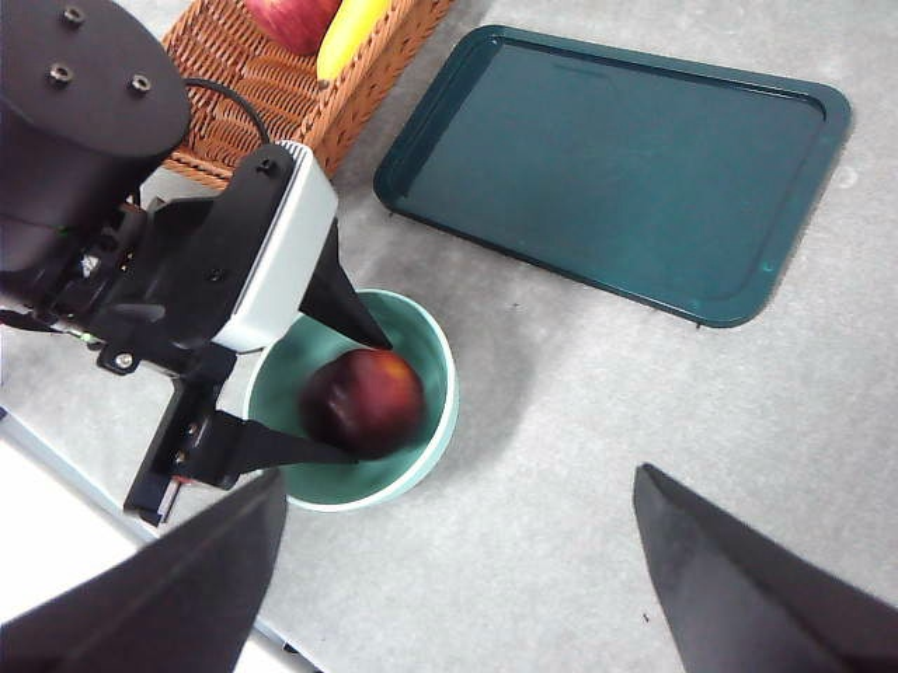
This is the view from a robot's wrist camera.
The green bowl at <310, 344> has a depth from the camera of 359 mm.
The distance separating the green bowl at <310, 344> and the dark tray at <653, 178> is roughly 226 mm.
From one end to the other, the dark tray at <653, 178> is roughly 267 mm.
